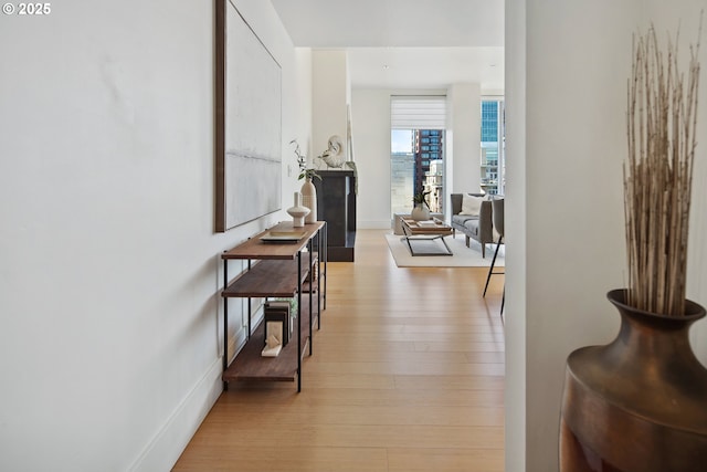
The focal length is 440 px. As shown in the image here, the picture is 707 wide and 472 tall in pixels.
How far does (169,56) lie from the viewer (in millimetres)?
1572

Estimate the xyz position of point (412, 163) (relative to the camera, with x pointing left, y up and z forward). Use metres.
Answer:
(-1.36, 1.68, 10.17)

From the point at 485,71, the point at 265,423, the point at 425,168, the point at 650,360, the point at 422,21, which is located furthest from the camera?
the point at 425,168

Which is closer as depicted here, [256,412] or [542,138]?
[542,138]

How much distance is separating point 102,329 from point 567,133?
4.45ft

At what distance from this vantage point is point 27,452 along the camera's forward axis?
92cm

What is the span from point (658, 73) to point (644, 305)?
541 millimetres

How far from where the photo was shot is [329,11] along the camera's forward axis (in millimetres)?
3414

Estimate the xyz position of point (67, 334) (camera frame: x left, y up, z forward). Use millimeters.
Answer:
(671, -231, 1035)

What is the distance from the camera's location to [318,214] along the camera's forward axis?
18.8 feet

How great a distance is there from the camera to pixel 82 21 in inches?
42.5

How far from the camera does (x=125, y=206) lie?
50.3 inches

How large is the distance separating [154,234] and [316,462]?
1.00 metres

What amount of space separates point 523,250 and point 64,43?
4.12ft

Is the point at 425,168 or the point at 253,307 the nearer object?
the point at 253,307

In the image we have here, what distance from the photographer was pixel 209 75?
1.99 metres

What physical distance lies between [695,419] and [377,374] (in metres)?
1.73

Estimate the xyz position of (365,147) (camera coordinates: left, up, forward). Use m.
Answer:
(-0.26, 1.97, 9.80)

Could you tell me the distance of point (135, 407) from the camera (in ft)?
4.42

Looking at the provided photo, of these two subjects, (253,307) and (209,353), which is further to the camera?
(253,307)

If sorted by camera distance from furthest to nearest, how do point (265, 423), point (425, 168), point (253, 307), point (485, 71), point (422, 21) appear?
point (425, 168), point (485, 71), point (422, 21), point (253, 307), point (265, 423)

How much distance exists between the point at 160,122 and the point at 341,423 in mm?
1394

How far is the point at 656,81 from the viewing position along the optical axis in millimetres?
1144
